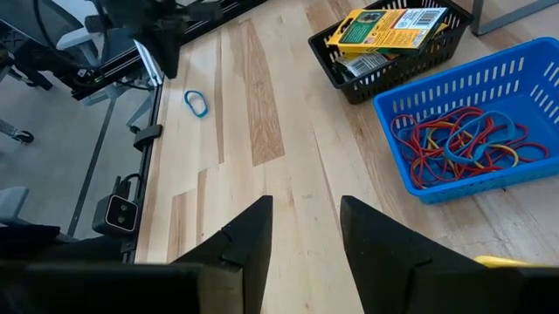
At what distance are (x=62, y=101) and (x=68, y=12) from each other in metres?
1.536

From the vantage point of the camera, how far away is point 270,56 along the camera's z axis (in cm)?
48.8

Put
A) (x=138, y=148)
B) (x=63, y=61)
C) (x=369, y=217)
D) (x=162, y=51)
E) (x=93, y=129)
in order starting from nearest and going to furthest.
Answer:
(x=369, y=217)
(x=162, y=51)
(x=138, y=148)
(x=63, y=61)
(x=93, y=129)

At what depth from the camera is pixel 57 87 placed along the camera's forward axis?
121.89 inches

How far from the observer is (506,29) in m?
0.328

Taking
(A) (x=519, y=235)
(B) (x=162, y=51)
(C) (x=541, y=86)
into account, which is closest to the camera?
(A) (x=519, y=235)

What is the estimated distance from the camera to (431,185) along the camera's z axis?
0.266m

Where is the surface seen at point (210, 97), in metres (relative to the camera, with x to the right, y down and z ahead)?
(-0.121, -0.108, 0.495)

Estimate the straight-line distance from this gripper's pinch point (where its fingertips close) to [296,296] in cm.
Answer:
19.6

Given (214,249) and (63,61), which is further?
(63,61)

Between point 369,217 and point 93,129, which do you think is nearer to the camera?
point 369,217

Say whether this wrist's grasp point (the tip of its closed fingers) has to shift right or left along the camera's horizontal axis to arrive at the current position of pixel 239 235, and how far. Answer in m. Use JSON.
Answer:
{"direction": "left", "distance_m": 0.021}

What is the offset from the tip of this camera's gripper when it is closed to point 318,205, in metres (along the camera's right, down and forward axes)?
(0.031, 0.032, 0.199)

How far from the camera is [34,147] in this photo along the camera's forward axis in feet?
8.301

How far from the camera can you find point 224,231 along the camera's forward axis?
0.240ft

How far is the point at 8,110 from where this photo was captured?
3231mm

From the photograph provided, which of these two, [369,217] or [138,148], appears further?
[138,148]

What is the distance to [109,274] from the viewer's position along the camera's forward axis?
34mm

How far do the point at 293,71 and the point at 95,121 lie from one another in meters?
2.448

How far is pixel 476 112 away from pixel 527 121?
0.142ft

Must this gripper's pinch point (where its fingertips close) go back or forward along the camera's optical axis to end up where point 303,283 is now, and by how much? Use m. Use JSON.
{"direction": "forward", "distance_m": 0.163}

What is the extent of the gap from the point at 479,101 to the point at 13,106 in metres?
4.470

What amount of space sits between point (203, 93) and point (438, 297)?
0.507m

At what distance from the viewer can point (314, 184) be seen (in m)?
0.323

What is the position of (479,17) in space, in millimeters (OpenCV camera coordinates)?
(228, -162, 320)

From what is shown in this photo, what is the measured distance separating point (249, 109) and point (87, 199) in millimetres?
1860

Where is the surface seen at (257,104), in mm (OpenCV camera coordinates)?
(-35, -84, 436)
